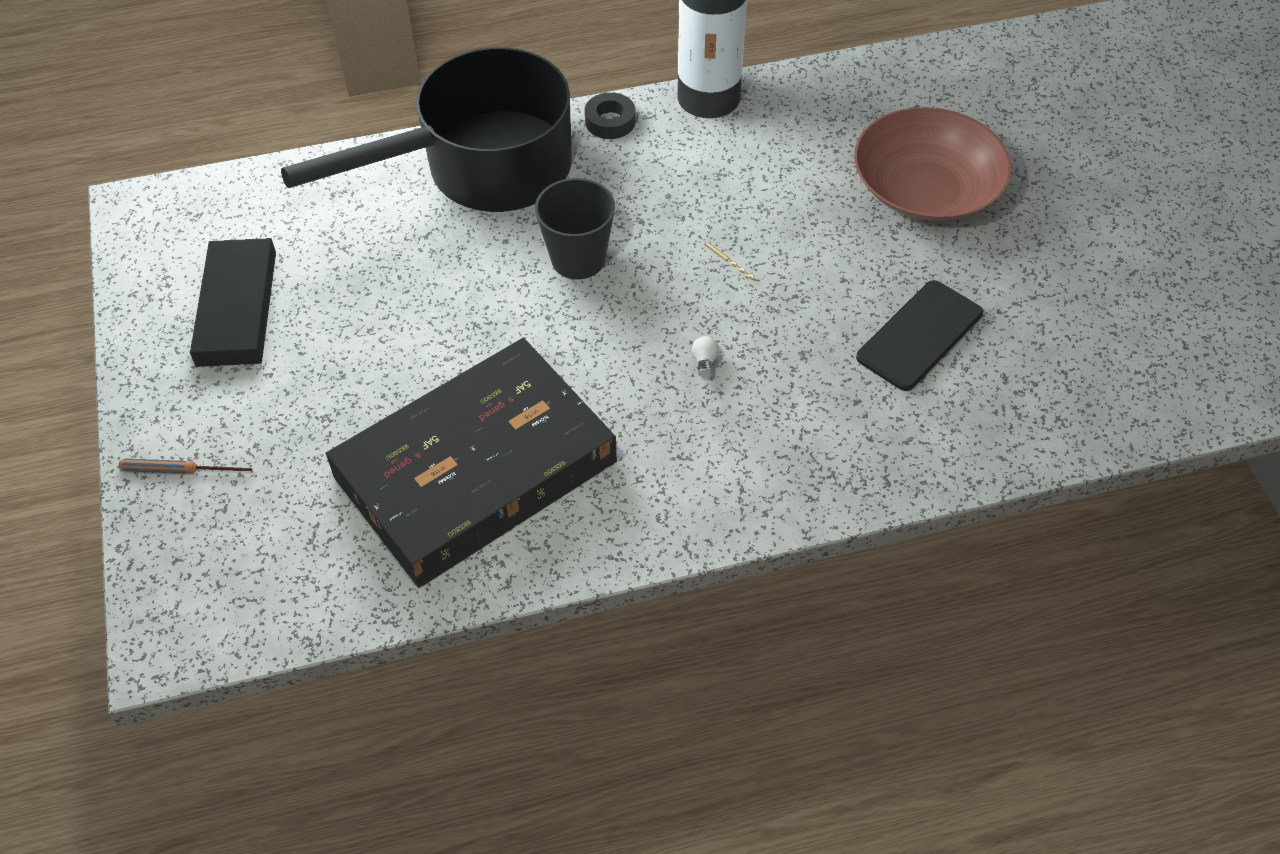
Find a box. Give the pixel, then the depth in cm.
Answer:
(233, 303), 143.0 cm

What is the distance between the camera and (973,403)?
1378mm

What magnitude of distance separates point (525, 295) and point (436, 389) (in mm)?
183

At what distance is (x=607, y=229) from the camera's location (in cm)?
142.6

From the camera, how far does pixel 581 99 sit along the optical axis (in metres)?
1.645

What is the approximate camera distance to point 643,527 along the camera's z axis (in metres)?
1.297

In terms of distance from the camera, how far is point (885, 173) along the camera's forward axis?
5.121 ft

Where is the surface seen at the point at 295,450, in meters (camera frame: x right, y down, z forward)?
(-0.342, 0.023, 1.351)

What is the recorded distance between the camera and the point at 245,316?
1419mm

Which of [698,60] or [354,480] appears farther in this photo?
[698,60]

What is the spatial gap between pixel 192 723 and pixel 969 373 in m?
1.137

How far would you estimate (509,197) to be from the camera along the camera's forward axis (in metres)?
1.521

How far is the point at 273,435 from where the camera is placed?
1362mm

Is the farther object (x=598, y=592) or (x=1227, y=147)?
(x=1227, y=147)

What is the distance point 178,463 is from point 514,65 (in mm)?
597

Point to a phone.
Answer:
[919,335]

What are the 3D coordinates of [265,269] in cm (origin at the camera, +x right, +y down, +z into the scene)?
(-40.1, -16.9, 145.7)

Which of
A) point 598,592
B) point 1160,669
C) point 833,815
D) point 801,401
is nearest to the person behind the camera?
point 598,592

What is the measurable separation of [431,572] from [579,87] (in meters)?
1.534
